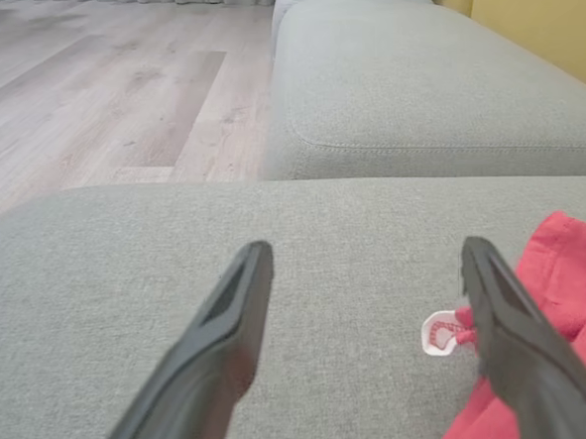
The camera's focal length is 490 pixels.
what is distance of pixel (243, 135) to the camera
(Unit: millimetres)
1469 mm
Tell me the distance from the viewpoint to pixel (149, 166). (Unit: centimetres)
130.1 cm
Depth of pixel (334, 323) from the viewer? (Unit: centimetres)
27.0 cm
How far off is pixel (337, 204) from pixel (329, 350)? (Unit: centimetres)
16.3 cm
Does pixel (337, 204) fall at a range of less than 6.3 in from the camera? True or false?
false
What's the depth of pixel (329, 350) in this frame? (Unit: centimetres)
25.4 cm
